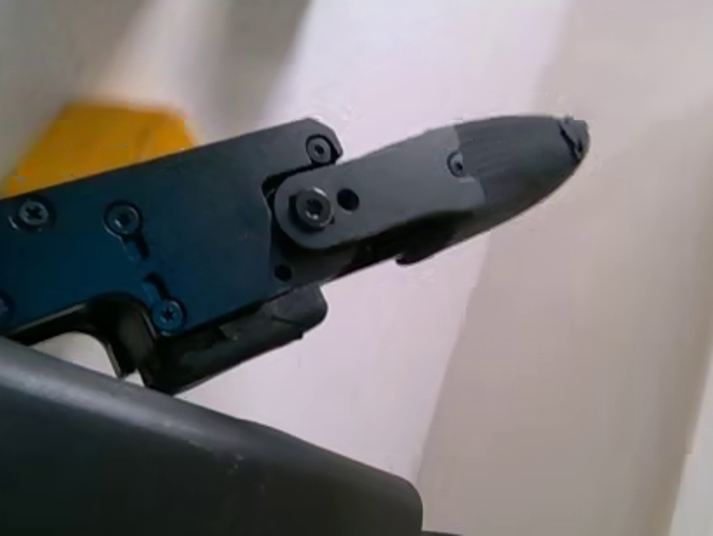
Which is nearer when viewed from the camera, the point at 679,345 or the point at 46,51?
the point at 46,51

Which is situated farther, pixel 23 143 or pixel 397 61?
pixel 397 61

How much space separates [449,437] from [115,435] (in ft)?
2.015

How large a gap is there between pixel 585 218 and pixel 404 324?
0.227m

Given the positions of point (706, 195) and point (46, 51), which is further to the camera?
point (706, 195)

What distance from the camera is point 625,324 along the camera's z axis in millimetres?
615

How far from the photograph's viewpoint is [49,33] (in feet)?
0.776

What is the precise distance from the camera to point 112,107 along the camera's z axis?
24.5 centimetres

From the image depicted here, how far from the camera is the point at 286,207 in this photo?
0.087 m

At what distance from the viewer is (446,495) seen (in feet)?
2.061

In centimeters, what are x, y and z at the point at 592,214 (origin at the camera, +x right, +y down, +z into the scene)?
(22.8, -5.1, 66.4)

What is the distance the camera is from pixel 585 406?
1.984ft

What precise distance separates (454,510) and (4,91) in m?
0.526

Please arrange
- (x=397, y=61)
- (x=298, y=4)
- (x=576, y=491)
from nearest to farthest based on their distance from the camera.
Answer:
(x=298, y=4) < (x=397, y=61) < (x=576, y=491)

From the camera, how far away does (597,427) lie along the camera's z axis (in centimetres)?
59.4

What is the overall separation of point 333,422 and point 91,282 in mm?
441

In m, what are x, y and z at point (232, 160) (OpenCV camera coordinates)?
(-0.016, -0.013, 0.087)

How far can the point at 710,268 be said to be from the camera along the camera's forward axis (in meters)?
0.600

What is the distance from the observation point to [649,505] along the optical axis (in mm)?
555

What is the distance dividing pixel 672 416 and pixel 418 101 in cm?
34.2

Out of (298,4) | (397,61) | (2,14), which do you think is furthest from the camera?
(397,61)

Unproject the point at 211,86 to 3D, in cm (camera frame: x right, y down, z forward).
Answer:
(-6.6, -8.2, 31.6)

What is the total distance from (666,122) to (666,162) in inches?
1.65
